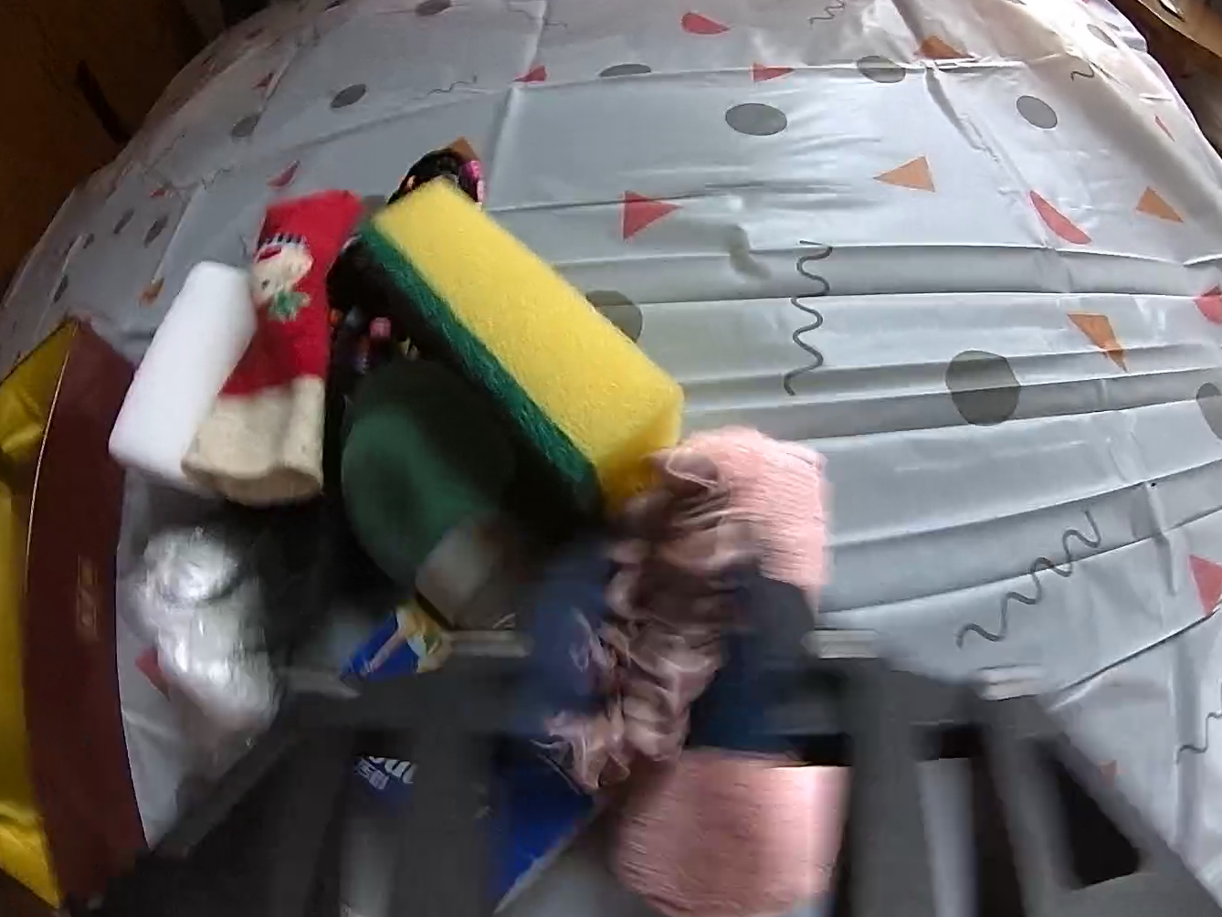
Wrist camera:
Could a parallel gripper set to 50 millimeters close around the sponge located at 572,384? Reply YES or NO.
YES
From where this photo was taken, how far away is the sponge located at 572,384?
That's 109 millimeters.
Guess how far the pink towel located at 719,837 is from the lens.
Around 89 millimeters.
